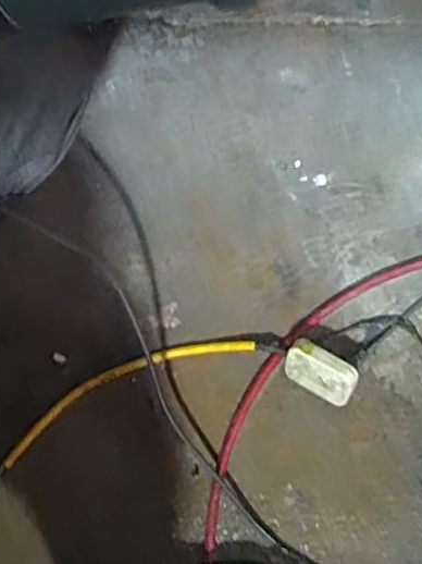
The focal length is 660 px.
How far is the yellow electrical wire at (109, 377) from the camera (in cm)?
76.0
